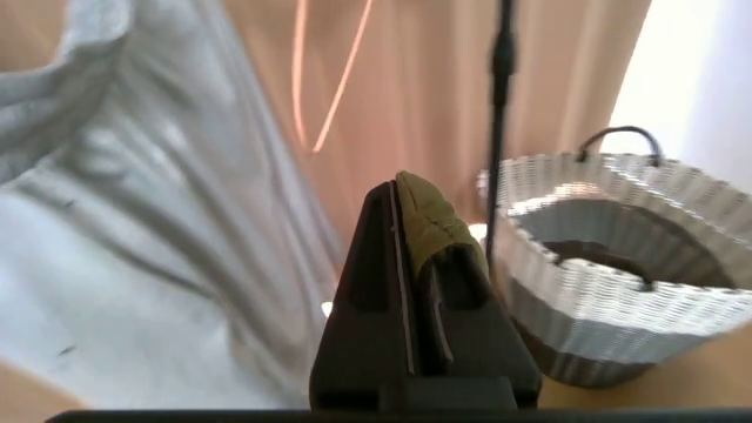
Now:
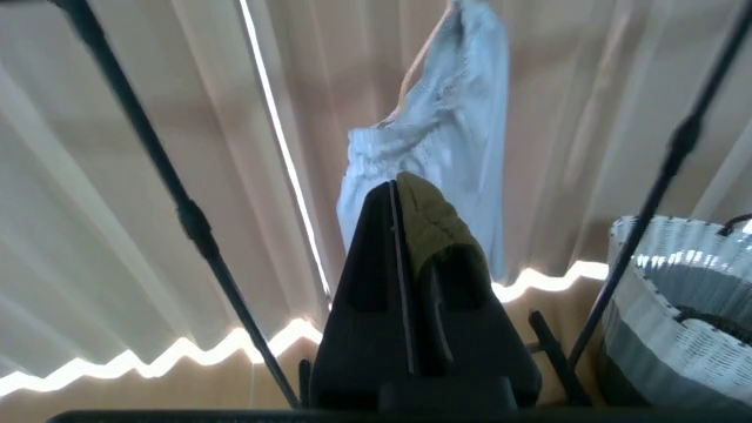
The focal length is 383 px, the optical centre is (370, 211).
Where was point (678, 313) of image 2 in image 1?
[555, 256]
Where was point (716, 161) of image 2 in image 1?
[558, 89]
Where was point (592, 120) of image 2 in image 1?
[421, 66]
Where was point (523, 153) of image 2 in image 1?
[356, 119]
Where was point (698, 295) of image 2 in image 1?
[576, 228]
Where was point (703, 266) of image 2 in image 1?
[571, 197]
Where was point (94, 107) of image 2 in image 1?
out of view
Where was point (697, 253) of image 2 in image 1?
[562, 186]
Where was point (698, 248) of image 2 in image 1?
[562, 181]
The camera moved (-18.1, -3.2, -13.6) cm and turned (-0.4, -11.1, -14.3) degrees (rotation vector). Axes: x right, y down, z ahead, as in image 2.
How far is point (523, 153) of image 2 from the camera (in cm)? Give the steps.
Match in image 1: (356, 119)
Lens distortion: small
With the camera's turn undone = (356, 119) rotated by (0.4, 11.1, 14.3) degrees = (454, 123)
Disparity in x = 454 - 523 = -69 px
Pixels from centre = 454 - 370 = 84 px
Depth = (focal length * move right - pixels from centre * move ahead) / disparity = (383 * (-18.1) - 84 * (-13.6)) / (-69) = (-6932.3 - (-1142.4)) / (-69) = -5789.9 / (-69) = 83.9 cm
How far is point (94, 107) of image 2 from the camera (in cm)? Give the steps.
Match in image 1: out of view, so can't triangulate
Depth by eye ~ 63.9 cm
